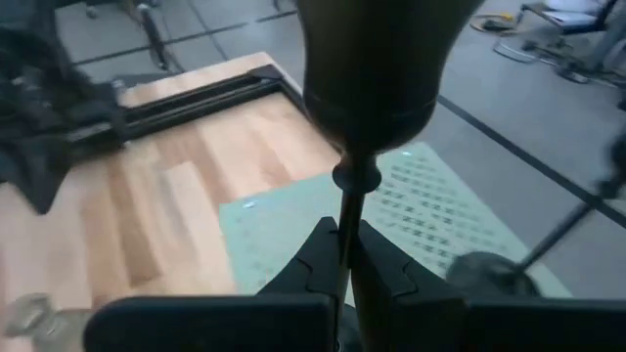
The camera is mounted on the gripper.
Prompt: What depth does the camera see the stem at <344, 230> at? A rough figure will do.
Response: 4 in

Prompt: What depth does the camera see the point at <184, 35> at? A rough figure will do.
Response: 105 in

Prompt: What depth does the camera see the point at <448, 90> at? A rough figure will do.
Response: 83 in

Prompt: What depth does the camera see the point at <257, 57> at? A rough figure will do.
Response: 30 in

